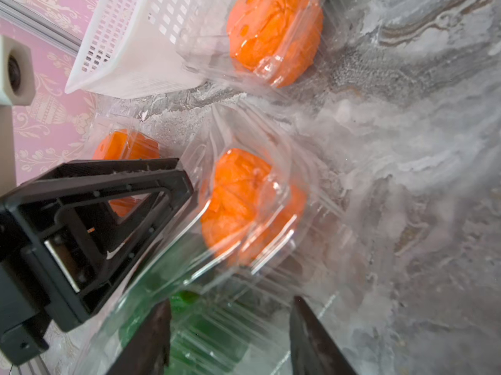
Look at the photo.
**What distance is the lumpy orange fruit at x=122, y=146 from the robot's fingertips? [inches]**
Roughly 9.3 in.

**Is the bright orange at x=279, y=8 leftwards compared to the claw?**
Nope

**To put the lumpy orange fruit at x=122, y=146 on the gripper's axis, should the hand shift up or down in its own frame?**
The gripper should go down.

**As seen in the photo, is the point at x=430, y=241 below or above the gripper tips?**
In the photo, the point at x=430, y=241 is above the gripper tips.

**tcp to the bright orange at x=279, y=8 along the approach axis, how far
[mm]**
125 mm ahead.

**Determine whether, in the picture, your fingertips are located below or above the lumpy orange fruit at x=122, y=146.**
In the picture, the fingertips are below the lumpy orange fruit at x=122, y=146.

